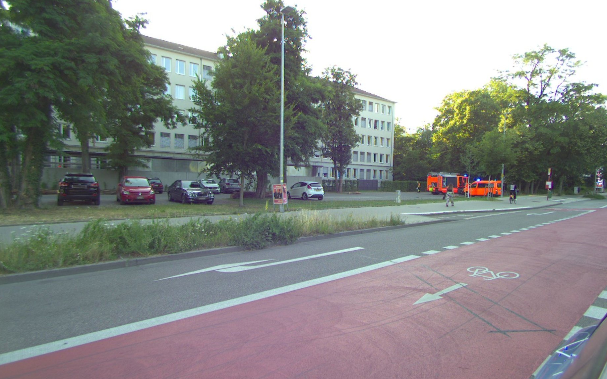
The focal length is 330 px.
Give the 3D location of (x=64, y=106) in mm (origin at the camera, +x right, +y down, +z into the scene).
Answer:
(-9953, -3311, 13635)

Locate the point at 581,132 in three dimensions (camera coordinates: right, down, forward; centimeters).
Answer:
(3785, -747, 4495)

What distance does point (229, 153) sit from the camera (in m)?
16.3

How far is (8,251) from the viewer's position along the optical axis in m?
5.87

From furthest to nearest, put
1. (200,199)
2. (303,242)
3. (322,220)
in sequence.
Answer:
1. (200,199)
2. (322,220)
3. (303,242)

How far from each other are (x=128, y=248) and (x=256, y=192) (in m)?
19.0

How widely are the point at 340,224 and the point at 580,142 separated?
50.5 m

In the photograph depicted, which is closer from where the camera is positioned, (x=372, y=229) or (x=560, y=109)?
(x=372, y=229)

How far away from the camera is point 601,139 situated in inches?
1726

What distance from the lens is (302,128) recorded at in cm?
2349

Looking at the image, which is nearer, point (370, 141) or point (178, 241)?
point (178, 241)

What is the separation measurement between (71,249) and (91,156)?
31510 mm

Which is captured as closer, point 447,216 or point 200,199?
point 447,216

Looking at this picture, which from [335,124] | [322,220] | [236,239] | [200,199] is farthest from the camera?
[335,124]

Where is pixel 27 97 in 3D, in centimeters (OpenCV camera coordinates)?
(-887, -285, 1053)

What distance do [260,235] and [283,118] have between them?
927 cm

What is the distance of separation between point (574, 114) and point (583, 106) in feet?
19.6

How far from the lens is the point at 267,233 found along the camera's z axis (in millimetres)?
8592

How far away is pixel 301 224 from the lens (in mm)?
9560

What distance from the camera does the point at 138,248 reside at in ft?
22.5

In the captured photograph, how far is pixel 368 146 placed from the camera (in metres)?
64.2

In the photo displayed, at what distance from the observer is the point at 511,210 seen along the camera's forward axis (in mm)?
20631

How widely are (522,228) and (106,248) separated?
42.4 feet
